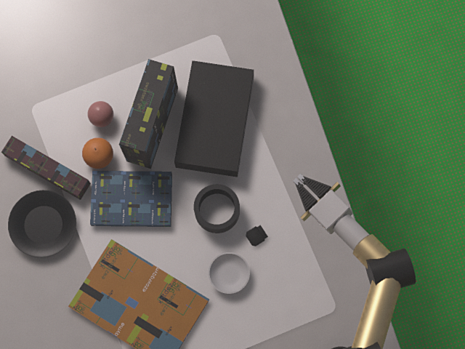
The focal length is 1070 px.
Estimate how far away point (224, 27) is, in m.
2.390
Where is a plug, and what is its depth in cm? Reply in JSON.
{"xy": [256, 235], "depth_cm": 227.4}
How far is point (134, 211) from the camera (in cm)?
227.7
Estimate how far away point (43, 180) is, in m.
2.316
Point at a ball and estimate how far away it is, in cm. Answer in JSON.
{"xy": [100, 113], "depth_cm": 228.9}
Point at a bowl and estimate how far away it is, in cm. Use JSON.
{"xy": [229, 273], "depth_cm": 226.0}
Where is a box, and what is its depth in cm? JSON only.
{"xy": [149, 113], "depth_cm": 219.0}
